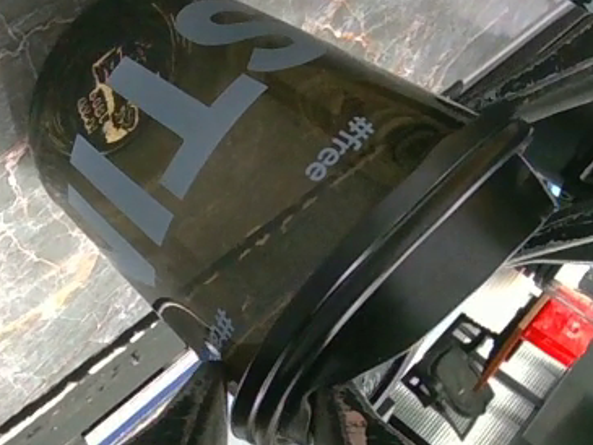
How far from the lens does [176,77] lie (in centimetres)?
14.0

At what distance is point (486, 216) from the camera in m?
0.118

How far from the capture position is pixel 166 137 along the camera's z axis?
0.448ft

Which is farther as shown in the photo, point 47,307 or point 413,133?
point 47,307

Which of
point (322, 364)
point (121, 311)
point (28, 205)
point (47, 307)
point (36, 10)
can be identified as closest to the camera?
point (322, 364)

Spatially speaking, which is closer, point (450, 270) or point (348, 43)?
point (450, 270)

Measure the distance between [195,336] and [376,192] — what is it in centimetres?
4.4

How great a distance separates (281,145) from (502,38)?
1.121ft

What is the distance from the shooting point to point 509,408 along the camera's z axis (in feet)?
11.609

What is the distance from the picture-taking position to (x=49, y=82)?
0.526ft

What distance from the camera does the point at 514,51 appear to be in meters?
0.462

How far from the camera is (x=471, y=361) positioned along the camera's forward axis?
349.4 cm

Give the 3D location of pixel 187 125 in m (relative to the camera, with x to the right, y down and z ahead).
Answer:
(-0.021, -0.018, 0.135)

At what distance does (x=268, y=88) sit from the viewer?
13.1 cm

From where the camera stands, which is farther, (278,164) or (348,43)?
(348,43)

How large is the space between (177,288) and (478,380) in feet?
11.677

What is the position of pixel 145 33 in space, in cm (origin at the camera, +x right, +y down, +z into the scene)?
(-3.2, -4.0, 15.1)

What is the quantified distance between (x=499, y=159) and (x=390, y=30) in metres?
0.197

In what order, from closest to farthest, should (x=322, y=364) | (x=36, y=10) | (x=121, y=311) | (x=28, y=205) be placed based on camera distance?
(x=322, y=364), (x=36, y=10), (x=28, y=205), (x=121, y=311)

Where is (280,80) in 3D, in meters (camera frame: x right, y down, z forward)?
(-0.003, -0.026, 0.132)

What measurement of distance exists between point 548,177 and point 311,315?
383 millimetres

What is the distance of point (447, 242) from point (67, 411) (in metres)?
0.203

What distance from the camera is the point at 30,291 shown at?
20.8 centimetres
